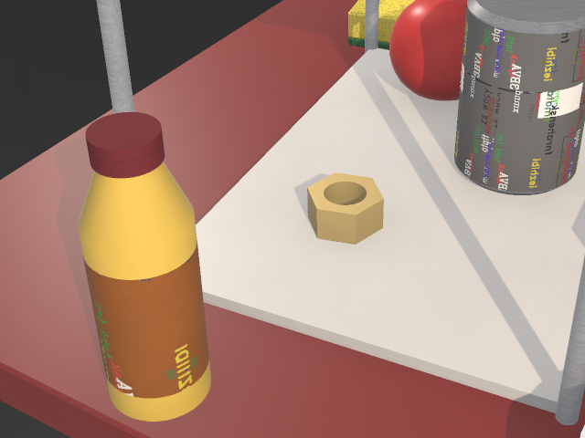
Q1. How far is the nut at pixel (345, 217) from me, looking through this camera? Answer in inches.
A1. 21.0

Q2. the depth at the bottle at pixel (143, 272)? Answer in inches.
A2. 15.6

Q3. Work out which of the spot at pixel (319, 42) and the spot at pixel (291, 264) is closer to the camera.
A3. spot at pixel (291, 264)

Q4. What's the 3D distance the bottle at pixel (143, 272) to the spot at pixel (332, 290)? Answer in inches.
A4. 5.5

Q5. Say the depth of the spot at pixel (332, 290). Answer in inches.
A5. 20.0

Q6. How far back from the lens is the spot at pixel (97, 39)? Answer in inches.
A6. 115.0

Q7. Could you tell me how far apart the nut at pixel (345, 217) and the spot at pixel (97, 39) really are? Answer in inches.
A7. 99.4

